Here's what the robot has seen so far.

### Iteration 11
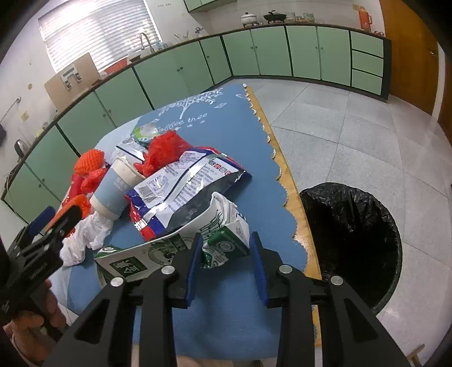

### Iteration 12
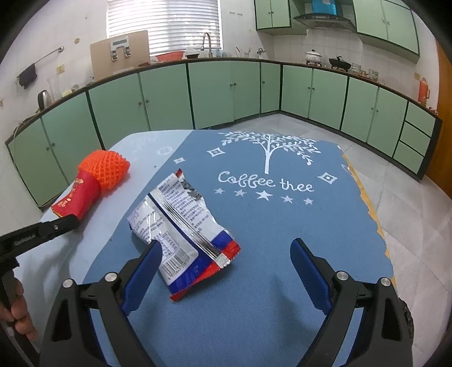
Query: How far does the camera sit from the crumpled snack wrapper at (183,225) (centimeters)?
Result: 14.1 cm.
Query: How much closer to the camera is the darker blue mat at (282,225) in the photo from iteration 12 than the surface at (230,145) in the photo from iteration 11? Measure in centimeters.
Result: 7.8 cm.
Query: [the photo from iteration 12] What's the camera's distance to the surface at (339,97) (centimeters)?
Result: 146.3 cm.
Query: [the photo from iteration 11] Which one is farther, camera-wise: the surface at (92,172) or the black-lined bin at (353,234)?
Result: The black-lined bin at (353,234).
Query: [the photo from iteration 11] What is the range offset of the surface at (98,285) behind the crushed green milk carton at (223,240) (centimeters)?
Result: 3.8 cm.
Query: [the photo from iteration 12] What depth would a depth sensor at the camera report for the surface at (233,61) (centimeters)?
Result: 142.7 cm.
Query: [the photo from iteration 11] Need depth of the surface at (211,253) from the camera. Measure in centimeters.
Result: 11.8 cm.
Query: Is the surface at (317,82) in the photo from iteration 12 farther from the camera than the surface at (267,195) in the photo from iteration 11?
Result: Yep.
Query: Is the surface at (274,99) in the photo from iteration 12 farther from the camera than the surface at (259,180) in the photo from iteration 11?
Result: Yep.
